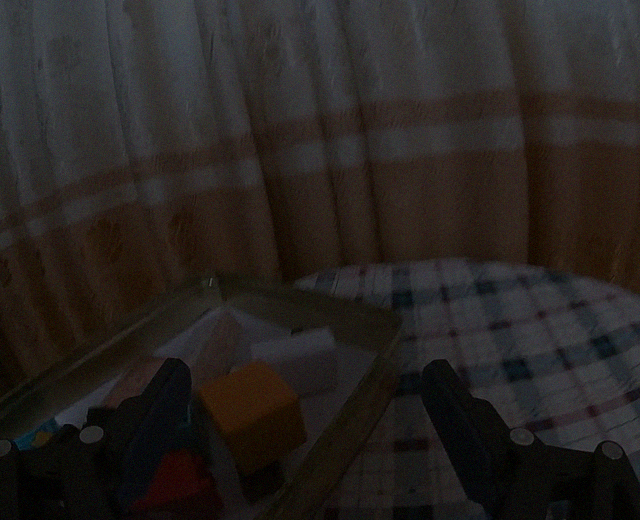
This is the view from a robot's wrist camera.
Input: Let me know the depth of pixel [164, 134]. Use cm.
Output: The depth at pixel [164, 134] is 42.4 cm.
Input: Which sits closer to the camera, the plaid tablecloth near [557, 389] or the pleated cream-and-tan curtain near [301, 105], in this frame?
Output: Between the plaid tablecloth near [557, 389] and the pleated cream-and-tan curtain near [301, 105], the one closer to the camera is the plaid tablecloth.
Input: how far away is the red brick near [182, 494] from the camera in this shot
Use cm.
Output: The camera sees the red brick near [182, 494] at a depth of 12.6 cm.
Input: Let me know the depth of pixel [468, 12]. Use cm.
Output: Pixel [468, 12] has a depth from the camera of 28.0 cm.
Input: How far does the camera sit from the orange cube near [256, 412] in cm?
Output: The depth at the orange cube near [256, 412] is 14.5 cm.
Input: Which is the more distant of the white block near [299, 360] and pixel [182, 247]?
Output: Of the white block near [299, 360] and pixel [182, 247], the camera is farther from pixel [182, 247].
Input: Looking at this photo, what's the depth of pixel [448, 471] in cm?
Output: The distance between the lens and pixel [448, 471] is 15.6 cm.
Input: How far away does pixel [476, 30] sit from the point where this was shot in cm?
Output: Pixel [476, 30] is at a depth of 28.5 cm.
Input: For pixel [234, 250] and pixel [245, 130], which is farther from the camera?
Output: Measured from the camera, the farther of pixel [234, 250] and pixel [245, 130] is pixel [234, 250].
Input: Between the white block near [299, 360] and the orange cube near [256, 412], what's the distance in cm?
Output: A string stretched from the white block near [299, 360] to the orange cube near [256, 412] would measure 6.2 cm.
